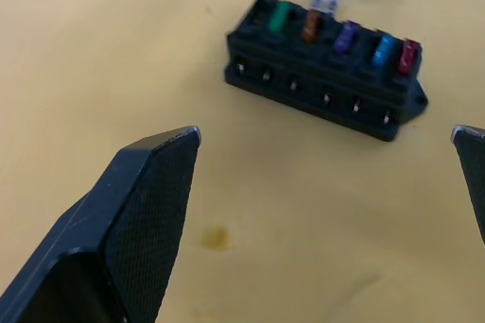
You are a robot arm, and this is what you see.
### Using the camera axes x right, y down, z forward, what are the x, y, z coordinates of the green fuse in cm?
(-0.5, -4.7, 18.0)

